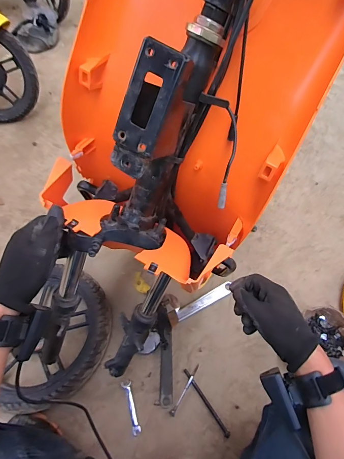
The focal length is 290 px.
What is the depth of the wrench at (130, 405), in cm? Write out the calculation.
Edge pixels: (125, 381), (137, 435)
True size across the line of sight: about 14.9 cm
Apparent size = sqrt((137 - 125)^2 + (435 - 381)^2) = 55 px
Distance = focal length * true size / apparent size = 290 * 14.9 / 55 = 78.6 cm
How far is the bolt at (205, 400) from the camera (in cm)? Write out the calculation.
Edge pixels: (184, 368), (228, 438)
True size across the line of sight: about 22.0 cm
Apparent size = sqrt((228 - 184)^2 + (438 - 368)^2) = 83 px
Distance = focal length * true size / apparent size = 290 * 22.0 / 83 = 76.9 cm
